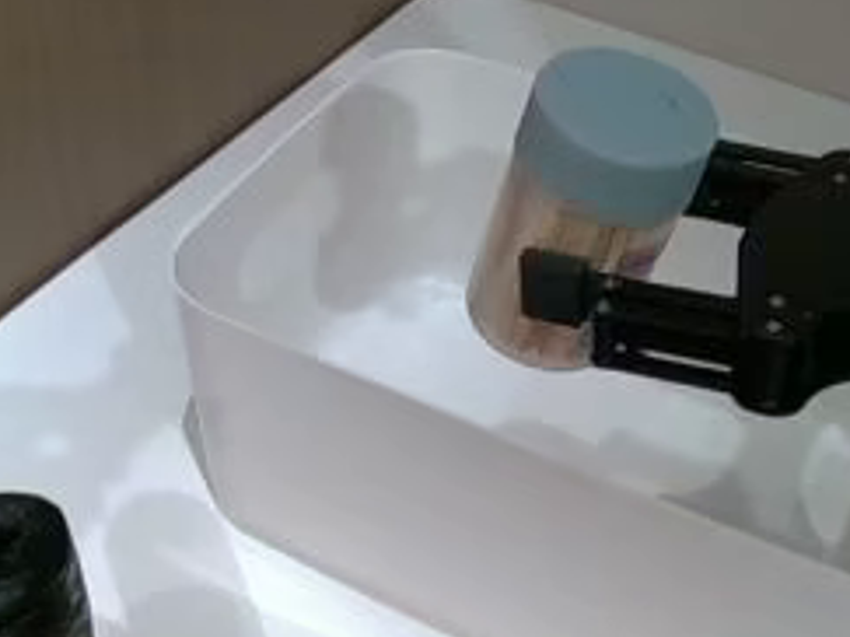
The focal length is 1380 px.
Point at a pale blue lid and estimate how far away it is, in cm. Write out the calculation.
Pixel: (617, 134)
Edge pixels: (528, 98), (703, 171)
Size in the image = √((703 − 528)² + (171 − 98)²) = 190 px
Actual size ≈ 4.7 cm
Distance from the camera = focal length × actual size / size in the image = 1380 × 4.7 / 190 = 34.1 cm
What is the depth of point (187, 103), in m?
0.693
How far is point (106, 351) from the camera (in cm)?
62.0
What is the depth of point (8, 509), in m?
0.326
